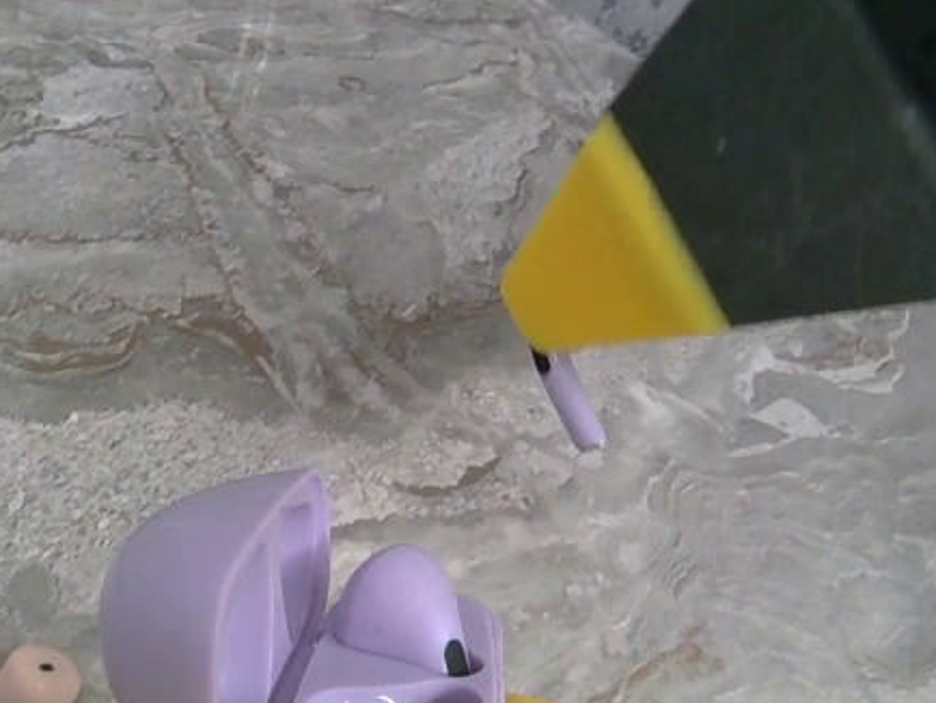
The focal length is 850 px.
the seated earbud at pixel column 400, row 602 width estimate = 13 millimeters
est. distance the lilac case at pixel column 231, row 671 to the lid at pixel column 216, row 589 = 9 millimeters
